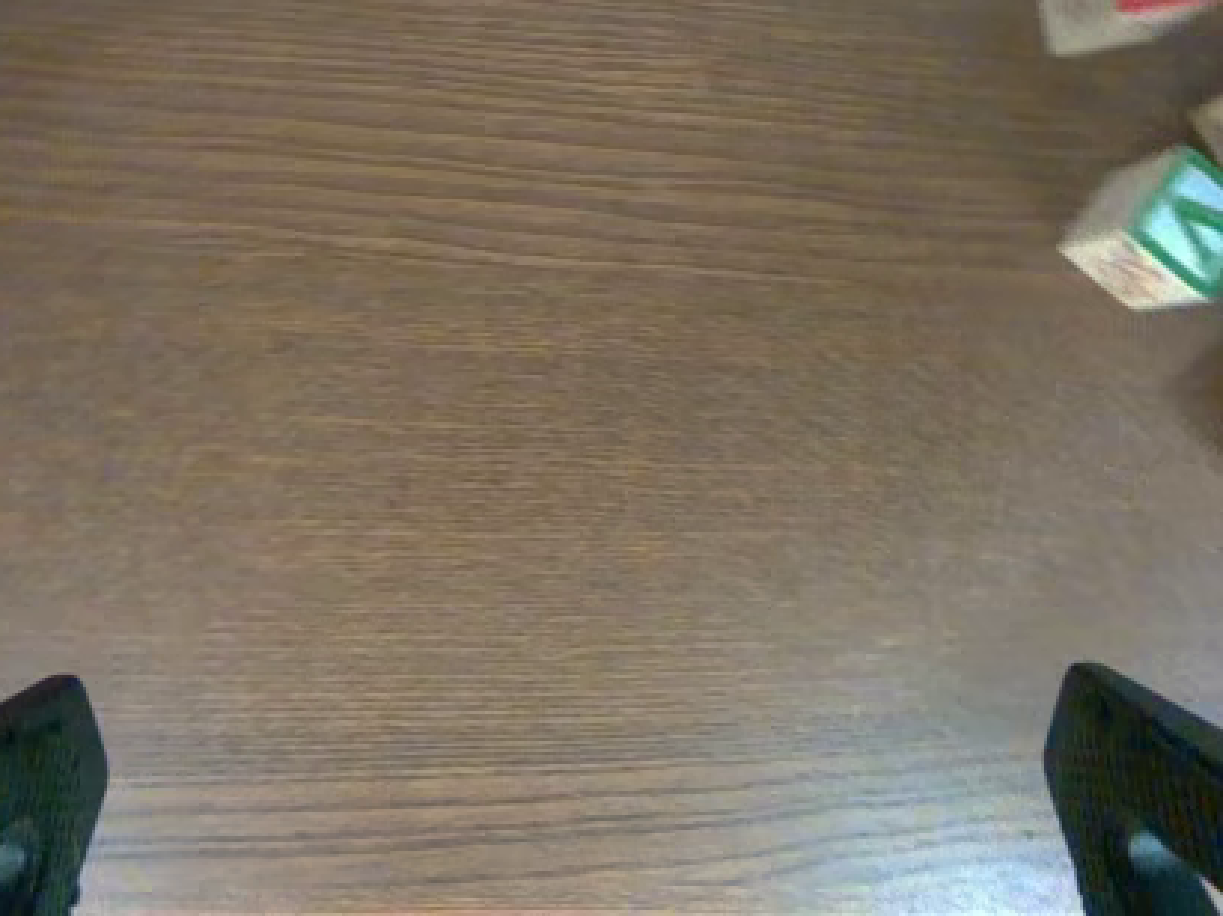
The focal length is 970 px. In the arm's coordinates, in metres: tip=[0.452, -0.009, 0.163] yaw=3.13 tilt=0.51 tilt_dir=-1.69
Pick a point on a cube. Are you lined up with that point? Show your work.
Cube: pixel (1170, 227)
Spot straight below the gripper: (541, 538)
Offset right in the picture ≈ 0.162 m
Offset up in the picture ≈ 0.083 m
Picture right, in the arm's axes = (cos(yaw), sin(yaw)) = (cos(3.13), sin(3.13)) = (-1.000, 0.012)
Picture up, in the arm's axes = (-sin(yaw), cos(yaw)) = (-0.012, -1.000)
Move = offset right · picture right + offset up · picture up = 0.162 · (-1.000, 0.012) + 0.083 · (-0.012, -1.000) = (-0.163, -0.081) m
Goal = tip + move = (0.452, -0.009) + (-0.163, -0.081) = (0.289, -0.090) m
Length of the move = √((-0.163)² + (-0.081)²) = 0.182 m
Lined up (within 0.02 m)? 0.182 ≥ 0.02, so no
